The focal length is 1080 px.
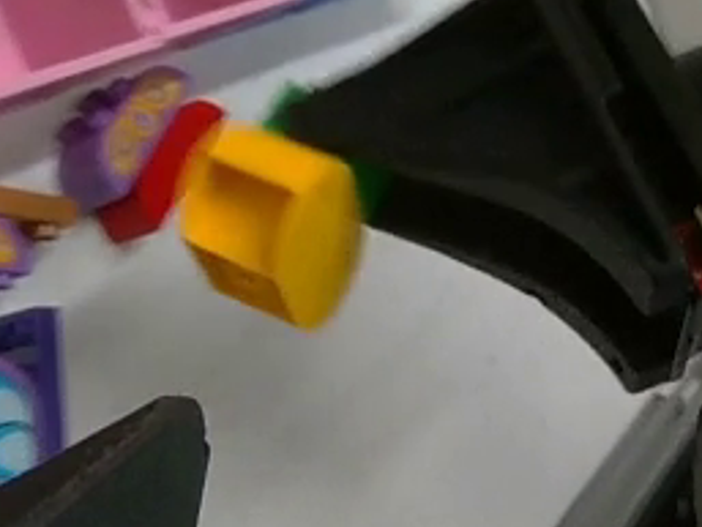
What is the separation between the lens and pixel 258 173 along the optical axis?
284 mm

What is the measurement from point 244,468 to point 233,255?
0.641 feet

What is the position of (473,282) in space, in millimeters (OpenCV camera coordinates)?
(69, 11, 594)

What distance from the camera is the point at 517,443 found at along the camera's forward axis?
596 mm

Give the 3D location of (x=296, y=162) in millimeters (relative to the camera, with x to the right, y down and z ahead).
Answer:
(-13, -26, 284)

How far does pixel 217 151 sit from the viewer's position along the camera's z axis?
0.947 ft

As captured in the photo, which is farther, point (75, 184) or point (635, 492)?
point (635, 492)

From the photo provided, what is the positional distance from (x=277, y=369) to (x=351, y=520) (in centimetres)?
8.0

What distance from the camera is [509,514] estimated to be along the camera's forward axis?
582mm

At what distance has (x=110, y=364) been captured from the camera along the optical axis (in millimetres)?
427

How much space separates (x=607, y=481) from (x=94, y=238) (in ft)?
1.210

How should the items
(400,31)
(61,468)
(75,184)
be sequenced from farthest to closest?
(400,31) > (75,184) > (61,468)

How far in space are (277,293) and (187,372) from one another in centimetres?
16.9

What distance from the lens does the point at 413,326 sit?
55.2cm

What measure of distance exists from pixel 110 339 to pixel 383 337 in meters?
0.153

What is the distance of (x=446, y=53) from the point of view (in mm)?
296

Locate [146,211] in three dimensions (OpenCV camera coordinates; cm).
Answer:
(-7.6, -1.9, 41.6)

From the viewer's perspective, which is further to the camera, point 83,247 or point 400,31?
point 400,31

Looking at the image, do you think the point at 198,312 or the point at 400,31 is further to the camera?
the point at 400,31

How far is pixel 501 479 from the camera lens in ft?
1.906

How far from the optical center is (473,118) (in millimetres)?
287

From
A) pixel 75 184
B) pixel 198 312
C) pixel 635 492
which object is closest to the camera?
pixel 75 184

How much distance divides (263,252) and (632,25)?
11.4 cm
